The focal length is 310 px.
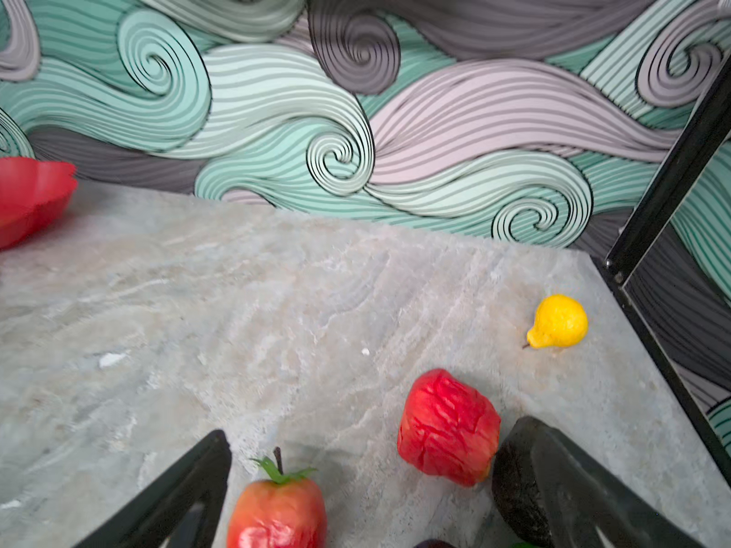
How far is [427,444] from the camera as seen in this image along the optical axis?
210 mm

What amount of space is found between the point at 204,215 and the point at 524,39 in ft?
1.697

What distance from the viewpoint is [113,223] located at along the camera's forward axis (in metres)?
0.495

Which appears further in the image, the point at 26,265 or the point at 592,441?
the point at 26,265

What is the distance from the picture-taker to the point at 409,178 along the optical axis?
1.651 feet

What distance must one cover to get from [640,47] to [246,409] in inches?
22.38

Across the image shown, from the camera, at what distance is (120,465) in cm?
24.5

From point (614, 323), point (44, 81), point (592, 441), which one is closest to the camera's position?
point (592, 441)

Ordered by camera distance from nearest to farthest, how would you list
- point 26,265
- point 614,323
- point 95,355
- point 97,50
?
point 95,355 < point 614,323 < point 26,265 < point 97,50

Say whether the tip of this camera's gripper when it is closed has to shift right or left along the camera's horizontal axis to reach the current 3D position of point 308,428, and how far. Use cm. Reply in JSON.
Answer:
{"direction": "left", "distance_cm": 5.2}

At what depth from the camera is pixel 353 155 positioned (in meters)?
0.502

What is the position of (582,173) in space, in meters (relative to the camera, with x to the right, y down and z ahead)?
(0.324, -0.140, 0.440)

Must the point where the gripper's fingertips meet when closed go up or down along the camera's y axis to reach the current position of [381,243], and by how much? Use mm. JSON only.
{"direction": "up", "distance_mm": 94}

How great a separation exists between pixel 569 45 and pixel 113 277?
625 millimetres

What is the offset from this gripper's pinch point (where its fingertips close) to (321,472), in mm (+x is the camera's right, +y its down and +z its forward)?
(-37, 96, 150)

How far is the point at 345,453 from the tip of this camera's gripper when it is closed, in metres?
0.183

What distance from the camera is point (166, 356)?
318mm

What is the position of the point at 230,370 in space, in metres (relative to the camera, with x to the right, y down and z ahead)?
(-0.130, 0.088, 0.309)

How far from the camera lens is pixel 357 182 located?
52.4 cm

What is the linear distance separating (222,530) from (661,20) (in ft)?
2.040

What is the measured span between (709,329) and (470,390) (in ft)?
1.114

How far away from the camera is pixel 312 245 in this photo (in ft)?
1.539

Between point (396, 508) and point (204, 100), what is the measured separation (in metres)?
0.577

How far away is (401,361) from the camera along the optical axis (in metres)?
0.321

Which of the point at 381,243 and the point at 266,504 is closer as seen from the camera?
the point at 266,504

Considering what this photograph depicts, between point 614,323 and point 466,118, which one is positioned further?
point 466,118

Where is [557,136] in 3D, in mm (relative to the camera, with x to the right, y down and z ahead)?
(272, -183, 420)
